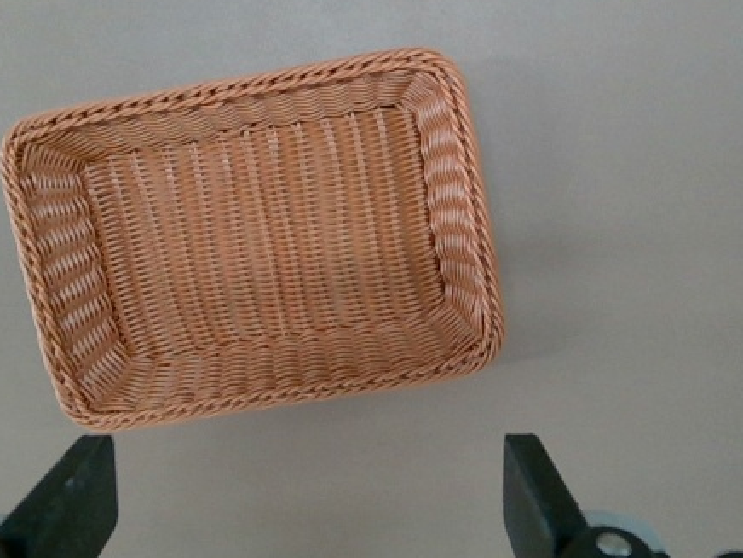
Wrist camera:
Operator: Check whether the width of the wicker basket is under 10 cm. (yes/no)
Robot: No.
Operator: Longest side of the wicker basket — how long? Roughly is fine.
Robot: Approximately 34 cm.
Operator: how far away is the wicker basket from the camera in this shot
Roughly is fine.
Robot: Looks like 49 cm.
